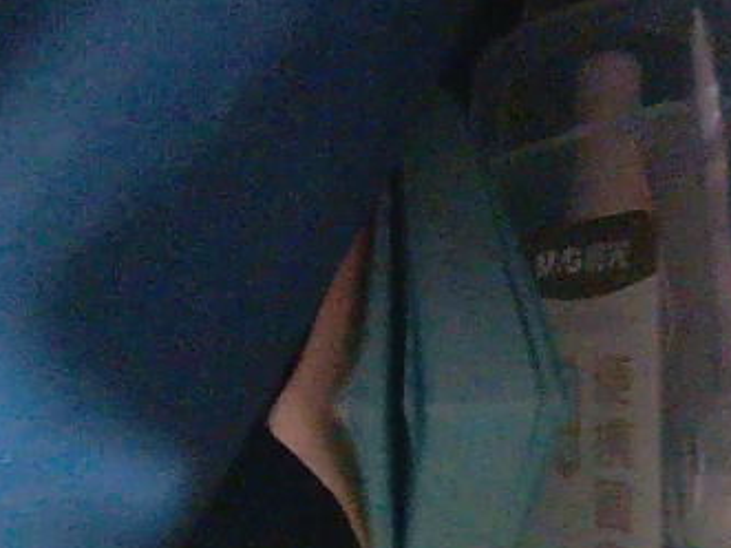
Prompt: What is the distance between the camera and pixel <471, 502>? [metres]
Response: 0.060 metres

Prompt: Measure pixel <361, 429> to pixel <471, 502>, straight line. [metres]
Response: 0.009 metres

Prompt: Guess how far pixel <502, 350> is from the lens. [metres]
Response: 0.062 metres

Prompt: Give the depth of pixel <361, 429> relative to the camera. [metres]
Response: 0.061 metres

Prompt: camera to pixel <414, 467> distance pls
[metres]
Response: 0.059 metres

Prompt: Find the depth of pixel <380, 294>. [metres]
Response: 0.067 metres

